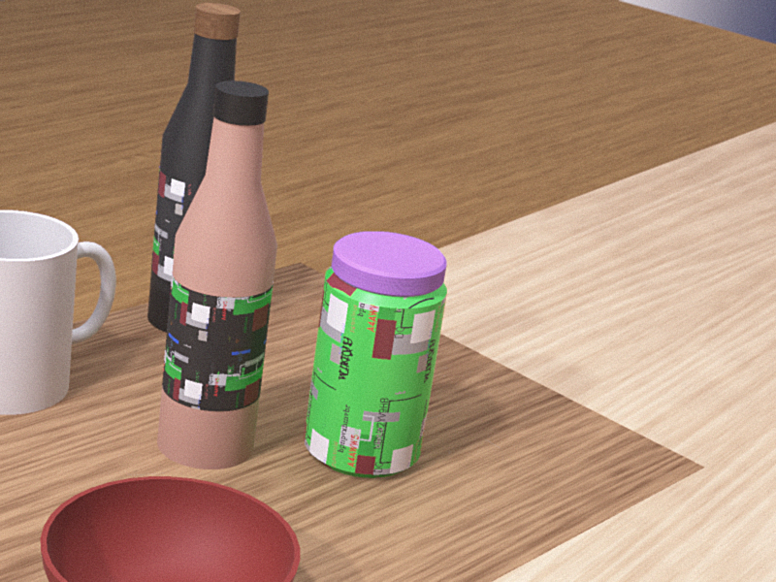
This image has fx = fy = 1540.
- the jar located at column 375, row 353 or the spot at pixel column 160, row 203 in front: The jar located at column 375, row 353.
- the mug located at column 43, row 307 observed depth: 942 millimeters.
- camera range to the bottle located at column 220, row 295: 887 millimeters.
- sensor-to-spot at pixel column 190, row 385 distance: 912 millimeters.
